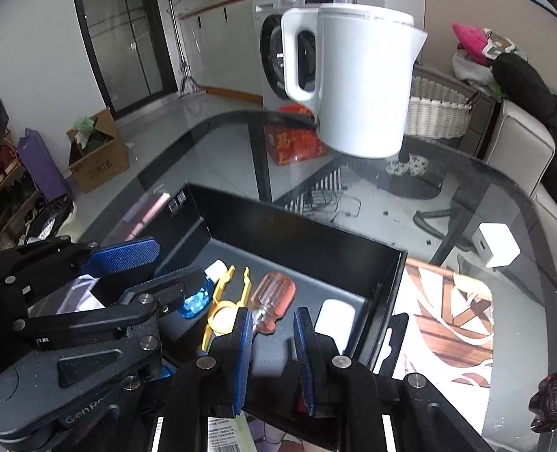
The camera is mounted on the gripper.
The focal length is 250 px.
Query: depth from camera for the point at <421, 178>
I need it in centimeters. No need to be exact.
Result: 31 centimeters
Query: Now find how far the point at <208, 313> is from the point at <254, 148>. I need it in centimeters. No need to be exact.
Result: 28 centimeters
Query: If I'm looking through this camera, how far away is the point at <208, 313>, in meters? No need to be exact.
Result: 0.19 meters
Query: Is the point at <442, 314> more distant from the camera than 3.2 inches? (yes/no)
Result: yes
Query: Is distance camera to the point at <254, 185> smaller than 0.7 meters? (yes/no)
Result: yes
